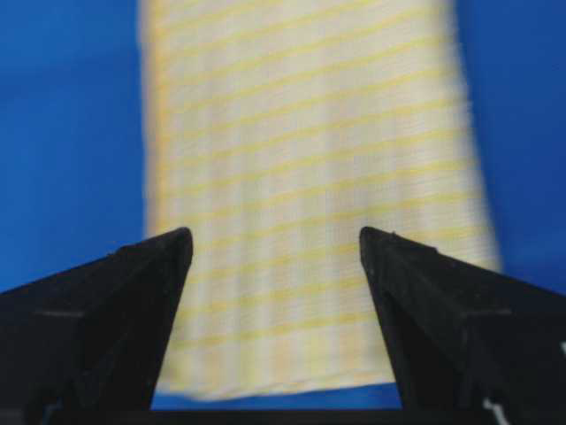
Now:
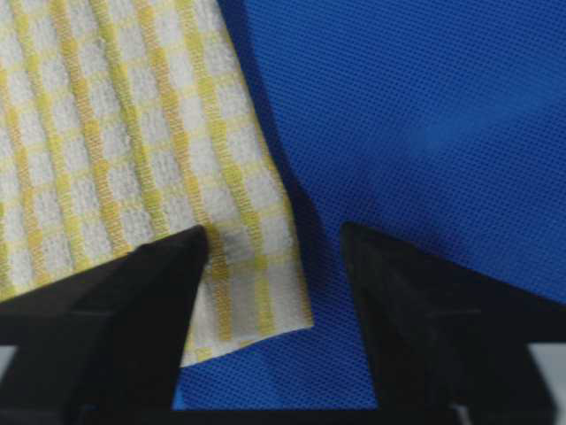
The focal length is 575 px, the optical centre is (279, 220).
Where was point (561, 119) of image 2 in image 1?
out of view
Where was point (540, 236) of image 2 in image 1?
out of view
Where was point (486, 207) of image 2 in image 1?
out of view
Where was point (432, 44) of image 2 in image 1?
out of view
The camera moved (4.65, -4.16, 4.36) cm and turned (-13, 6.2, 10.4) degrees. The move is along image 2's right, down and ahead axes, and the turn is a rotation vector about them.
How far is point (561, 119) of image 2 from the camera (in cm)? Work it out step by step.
In image 1: out of view, so can't triangulate
Estimated depth ≈ 15.7 cm
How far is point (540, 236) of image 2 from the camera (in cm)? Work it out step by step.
In image 1: out of view, so can't triangulate
Estimated depth ≈ 15.8 cm
